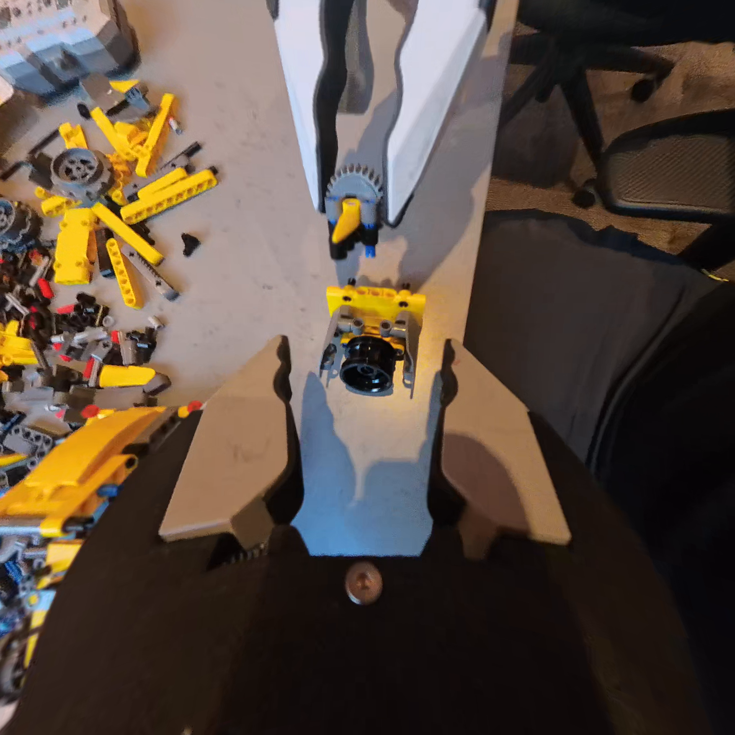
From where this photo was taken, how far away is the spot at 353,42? about 133 millimeters
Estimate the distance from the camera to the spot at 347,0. about 112 millimeters
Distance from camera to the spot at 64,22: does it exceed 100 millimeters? yes
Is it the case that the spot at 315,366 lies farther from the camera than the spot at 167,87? no
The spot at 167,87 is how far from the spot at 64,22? about 68 millimeters
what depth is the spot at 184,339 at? about 213 millimeters
